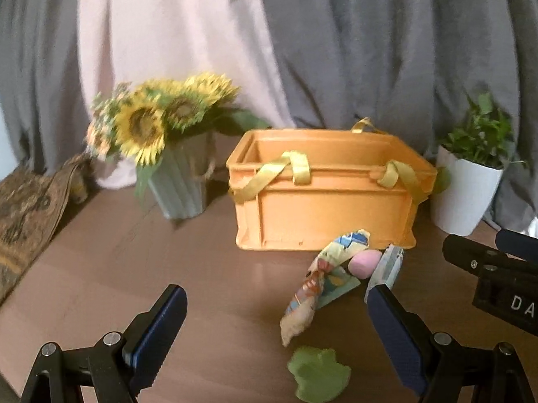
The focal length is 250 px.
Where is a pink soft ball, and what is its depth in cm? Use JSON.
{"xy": [363, 264], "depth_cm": 31.6}
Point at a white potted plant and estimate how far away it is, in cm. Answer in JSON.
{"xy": [475, 155], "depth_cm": 34.0}
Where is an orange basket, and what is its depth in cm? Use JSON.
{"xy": [290, 216], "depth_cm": 35.4}
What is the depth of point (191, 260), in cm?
37.3
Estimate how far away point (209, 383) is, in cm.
21.4
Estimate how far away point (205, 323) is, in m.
0.279
